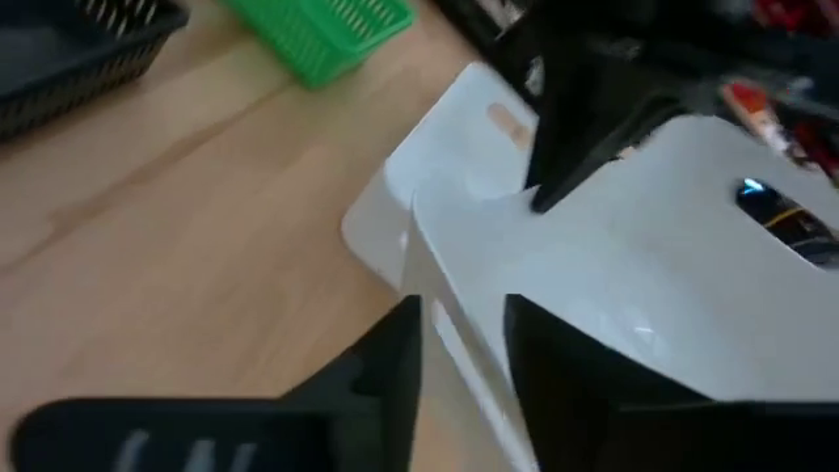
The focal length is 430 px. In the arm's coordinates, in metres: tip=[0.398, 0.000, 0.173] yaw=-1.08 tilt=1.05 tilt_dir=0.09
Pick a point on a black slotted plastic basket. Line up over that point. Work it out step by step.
Black slotted plastic basket: at (62, 76)
Where the gripper would land: (260, 411)
Offset right in the image ≈ -0.133 m
Offset up in the image ≈ 0.122 m
Image right, in the arm's axes = (cos(yaw), sin(yaw)) = (cos(-1.08), sin(-1.08)) = (0.471, -0.882)
Image up, in the arm's axes = (-sin(yaw), cos(yaw)) = (0.882, 0.471)
Move = offset right × image right + offset up × image up = -0.133 × (0.471, -0.882) + 0.122 × (0.882, 0.471) = (0.045, 0.175) m
Target = tip + move = (0.398, 0.000) + (0.045, 0.175) = (0.443, 0.175) m
Length of the move = √(0.045² + 0.175²) = 0.181 m
Lined up before the move (within 0.02 m)? 0.181 ≥ 0.02, so no
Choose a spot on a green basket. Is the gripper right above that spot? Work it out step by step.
Green basket: at (324, 33)
Where the gripper would land: (260, 411)
Offset right in the image ≈ -0.024 m (measured parallel to the ground, though from here the point appears right of the landing spot)
Offset up in the image ≈ 0.241 m
Image right, in the arm's axes = (cos(yaw), sin(yaw)) = (cos(-1.08), sin(-1.08)) = (0.471, -0.882)
Image up, in the arm's axes = (-sin(yaw), cos(yaw)) = (0.882, 0.471)
Move = offset right × image right + offset up × image up = -0.024 × (0.471, -0.882) + 0.241 × (0.882, 0.471) = (0.201, 0.135) m
Target = tip + move = (0.398, 0.000) + (0.201, 0.135) = (0.599, 0.135) m
Length of the move = √(0.201² + 0.135²) = 0.242 m
Lined up (within 0.02 m)? 0.242 ≥ 0.02, so no
